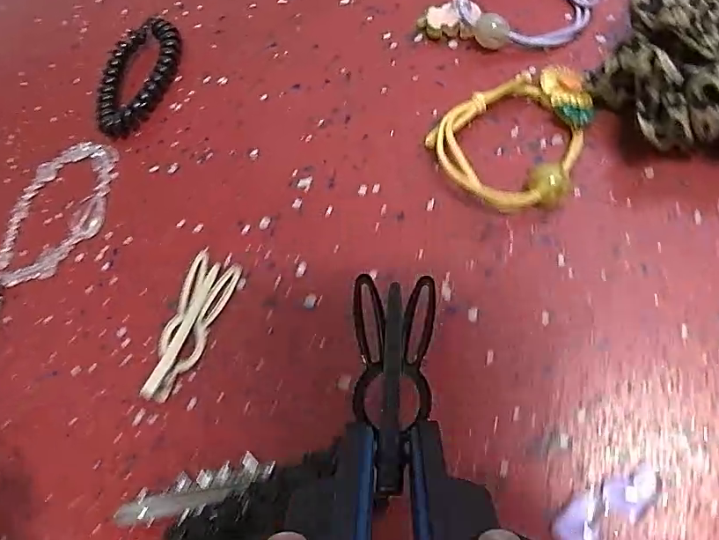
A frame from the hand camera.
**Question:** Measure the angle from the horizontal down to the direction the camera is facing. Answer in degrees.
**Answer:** 68

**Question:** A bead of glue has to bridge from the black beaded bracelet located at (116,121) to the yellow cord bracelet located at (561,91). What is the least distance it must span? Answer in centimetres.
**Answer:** 12.5

